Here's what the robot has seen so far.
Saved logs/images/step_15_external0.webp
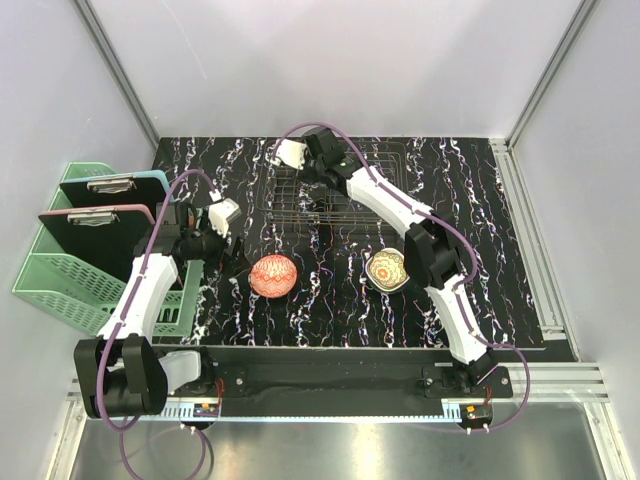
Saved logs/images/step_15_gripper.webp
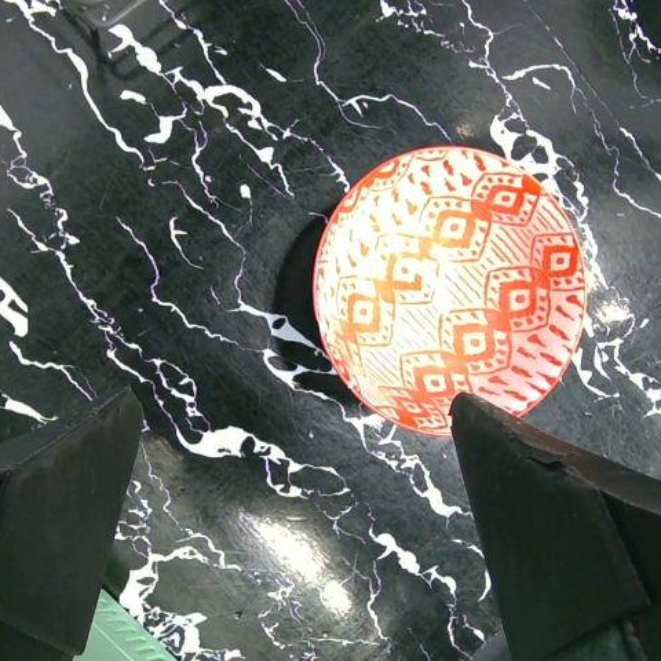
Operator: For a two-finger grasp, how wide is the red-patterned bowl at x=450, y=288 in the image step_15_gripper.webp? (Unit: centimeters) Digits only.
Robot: 11.7
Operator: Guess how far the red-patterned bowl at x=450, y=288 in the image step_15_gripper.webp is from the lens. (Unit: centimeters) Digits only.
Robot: 26.5
